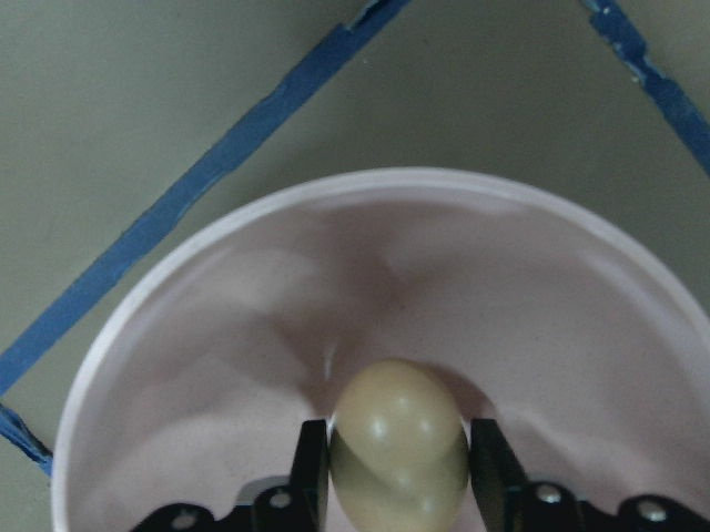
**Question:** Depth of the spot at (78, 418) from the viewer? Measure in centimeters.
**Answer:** 10.3 cm

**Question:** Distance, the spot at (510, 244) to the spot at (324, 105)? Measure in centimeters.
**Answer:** 7.6 cm

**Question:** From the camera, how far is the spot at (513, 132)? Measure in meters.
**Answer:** 0.166 m

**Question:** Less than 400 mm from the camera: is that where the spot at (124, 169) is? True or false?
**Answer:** true

